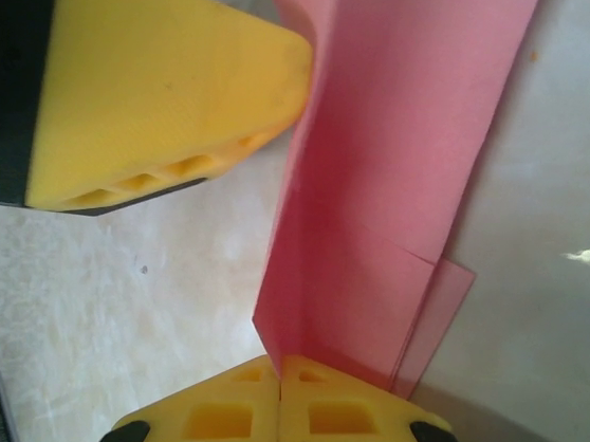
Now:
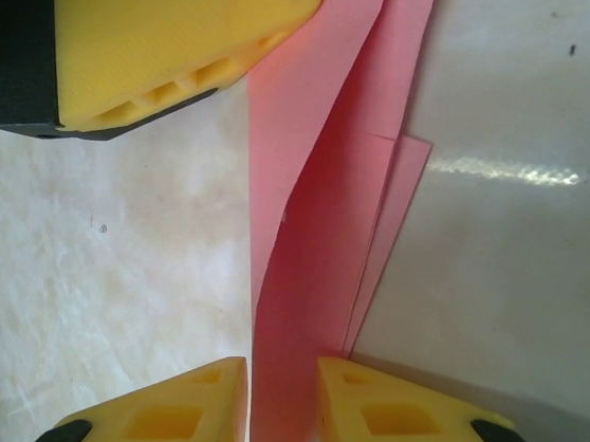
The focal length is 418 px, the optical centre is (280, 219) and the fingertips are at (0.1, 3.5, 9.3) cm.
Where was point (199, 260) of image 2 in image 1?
[226, 325]
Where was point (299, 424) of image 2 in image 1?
out of view
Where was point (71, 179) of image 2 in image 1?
[124, 216]
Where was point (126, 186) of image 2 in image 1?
[170, 236]
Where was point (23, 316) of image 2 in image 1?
[62, 332]
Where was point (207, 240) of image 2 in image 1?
[236, 307]
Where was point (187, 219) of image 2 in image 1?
[221, 281]
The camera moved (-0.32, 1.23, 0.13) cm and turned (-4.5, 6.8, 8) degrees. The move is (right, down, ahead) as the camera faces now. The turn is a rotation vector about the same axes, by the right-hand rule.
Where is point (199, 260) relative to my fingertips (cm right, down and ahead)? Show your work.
In image 1: (226, 325)
Lens distortion: small
Without the rotation = (226, 325) rotated by (4.5, -6.8, -8) degrees = (189, 302)
Shift in y = 302 - 260 = 42 px
Pixels from centre = 302 - 219 = 83 px
Depth = (focal length × move down - pixels from centre × move ahead) / shift = (418 × 1.23 - 83 × 0.13) / 42 = (514.14 - 10.79) / 42 = 503.35 / 42 = 12.0 cm
Right of the camera = (x - centre x) × depth / focal length = (199 - 280) × 12.0 / 418 = -2.3 cm
Down from the camera = (y - centre y) × depth / focal length = (260 - 219) × 12.0 / 418 = 1.2 cm
From the fingertips = (right, down, depth) - fingertips = (-2.3, 1.2, 12.0) - (0.1, 3.5, 9.3) = (-2.4, -2.3, 2.7) cm
Between the fingers? no
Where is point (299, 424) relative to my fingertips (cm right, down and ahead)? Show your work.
In image 1: out of view, so can't triangulate
Depth ≈ 9.5 cm
Right of the camera = (x - centre x) × depth / focal length = (299 - 280) × 9.5 / 418 = 0.4 cm
Down from the camera = (y - centre y) × depth / focal length = (424 - 219) × 9.5 / 418 = 4.7 cm
From the fingertips = (right, down, depth) - fingertips = (0.4, 4.7, 9.5) - (0.1, 3.5, 9.3) = (0.3, 1.2, 0.2) cm
Between the fingers? maybe
